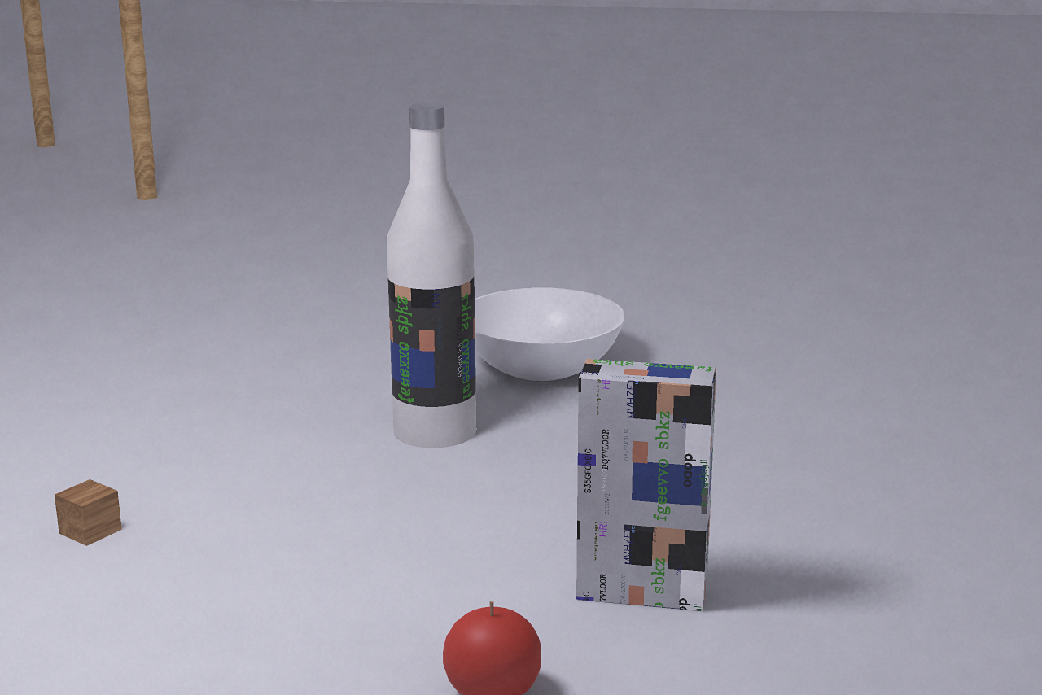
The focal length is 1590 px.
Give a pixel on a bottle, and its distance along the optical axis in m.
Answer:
(431, 298), 1.370 m

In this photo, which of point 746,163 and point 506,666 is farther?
point 746,163

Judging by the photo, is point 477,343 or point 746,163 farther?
point 746,163

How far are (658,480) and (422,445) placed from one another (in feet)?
1.157

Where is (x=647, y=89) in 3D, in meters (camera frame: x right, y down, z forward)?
(0.228, -0.464, 2.863)

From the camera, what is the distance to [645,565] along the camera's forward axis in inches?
45.17

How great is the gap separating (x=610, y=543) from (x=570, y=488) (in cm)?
19.9

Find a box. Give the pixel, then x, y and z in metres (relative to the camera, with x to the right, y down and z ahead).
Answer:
[644, 483], at (0.087, 0.096, 1.124)

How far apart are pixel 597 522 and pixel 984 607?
290mm

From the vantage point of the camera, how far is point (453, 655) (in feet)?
3.352

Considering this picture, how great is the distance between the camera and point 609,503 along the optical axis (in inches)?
44.69

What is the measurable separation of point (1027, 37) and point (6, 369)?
244.9 cm

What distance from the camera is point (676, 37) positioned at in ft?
11.050

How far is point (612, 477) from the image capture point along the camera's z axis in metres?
1.127

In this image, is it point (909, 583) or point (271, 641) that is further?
point (909, 583)

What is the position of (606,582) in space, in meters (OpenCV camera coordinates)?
(0.062, 0.171, 1.158)

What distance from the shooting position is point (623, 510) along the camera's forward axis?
113.5cm

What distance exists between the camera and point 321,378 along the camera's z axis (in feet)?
5.175

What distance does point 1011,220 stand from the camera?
6.822 feet
